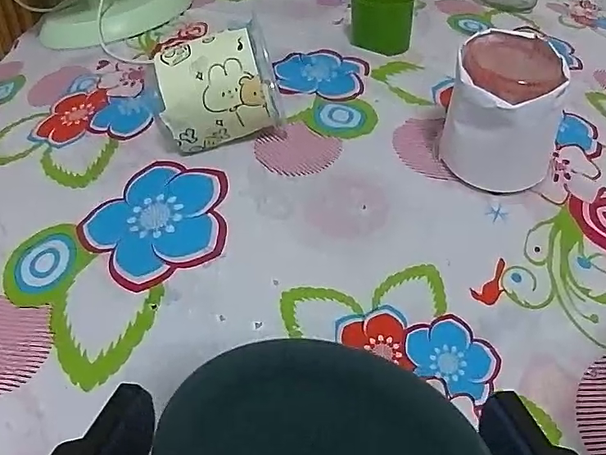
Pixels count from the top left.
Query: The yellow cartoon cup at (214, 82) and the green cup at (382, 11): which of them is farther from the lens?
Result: the green cup
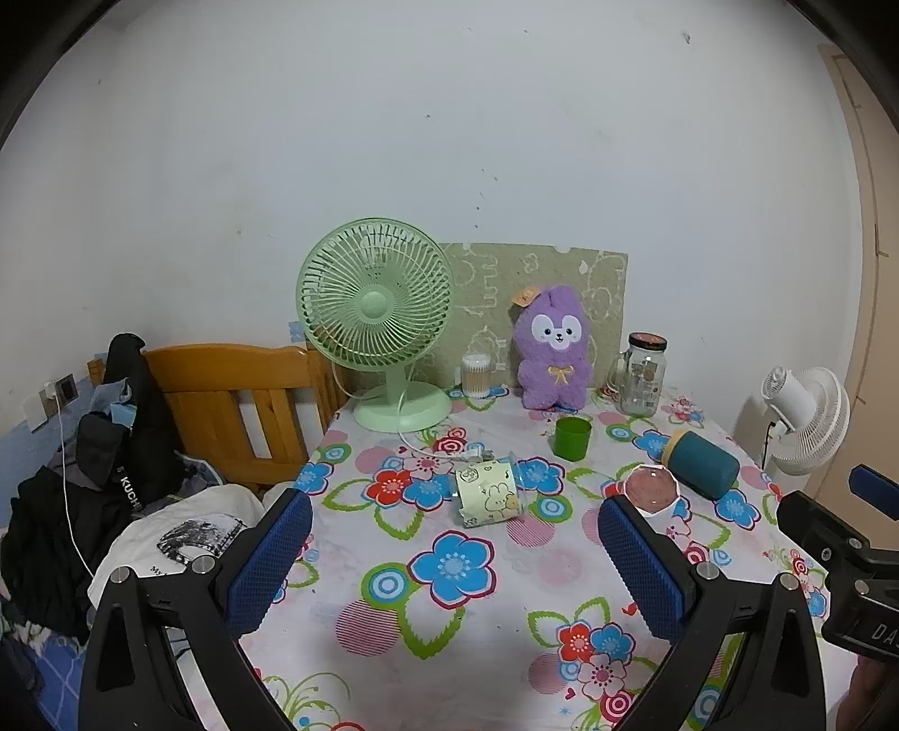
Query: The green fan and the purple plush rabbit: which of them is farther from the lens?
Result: the purple plush rabbit
